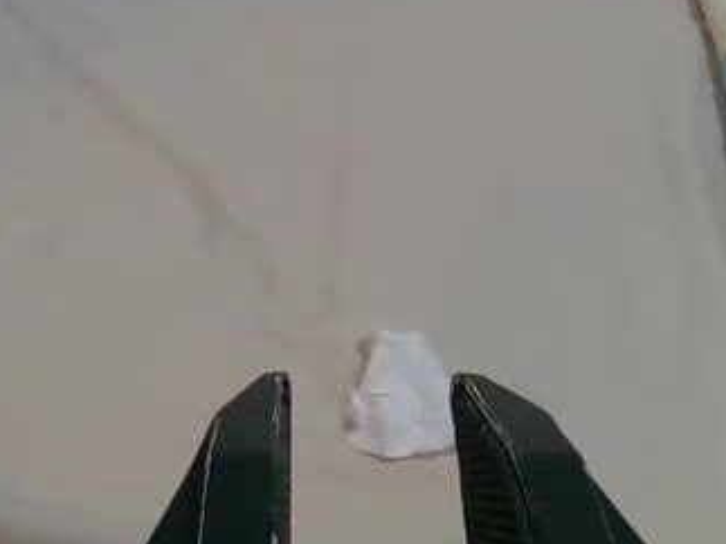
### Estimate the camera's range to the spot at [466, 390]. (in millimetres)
roughly 106 millimetres

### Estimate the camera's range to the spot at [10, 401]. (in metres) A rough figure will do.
roughly 0.46 metres

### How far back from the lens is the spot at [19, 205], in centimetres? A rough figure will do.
roughly 55 centimetres

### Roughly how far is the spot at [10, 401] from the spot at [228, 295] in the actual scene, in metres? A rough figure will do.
roughly 0.14 metres

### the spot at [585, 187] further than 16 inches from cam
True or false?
true

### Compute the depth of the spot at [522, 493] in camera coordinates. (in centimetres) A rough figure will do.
roughly 8 centimetres

